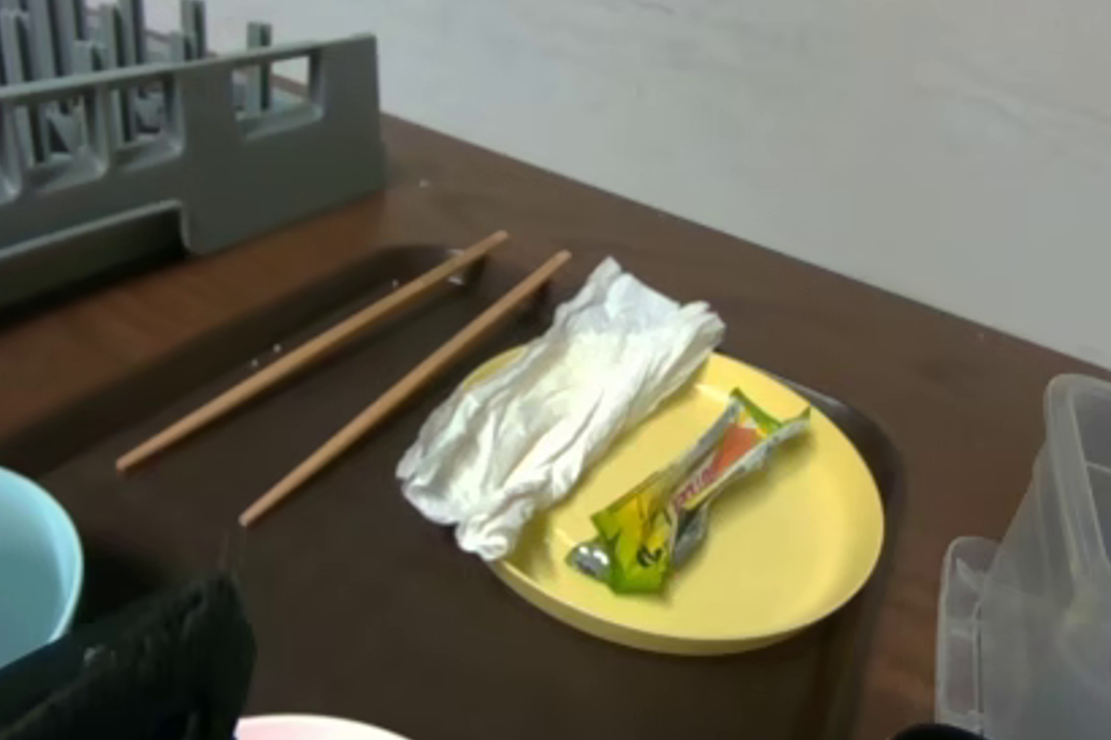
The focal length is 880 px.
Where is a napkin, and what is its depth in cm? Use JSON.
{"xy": [521, 429], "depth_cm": 35.5}
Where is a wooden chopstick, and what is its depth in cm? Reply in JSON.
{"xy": [413, 291], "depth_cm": 44.3}
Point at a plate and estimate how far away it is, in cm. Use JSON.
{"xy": [784, 559], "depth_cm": 35.0}
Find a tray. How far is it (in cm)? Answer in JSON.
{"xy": [592, 727], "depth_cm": 27.1}
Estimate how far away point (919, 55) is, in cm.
55.2
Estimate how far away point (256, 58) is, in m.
0.450
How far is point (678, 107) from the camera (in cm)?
61.7
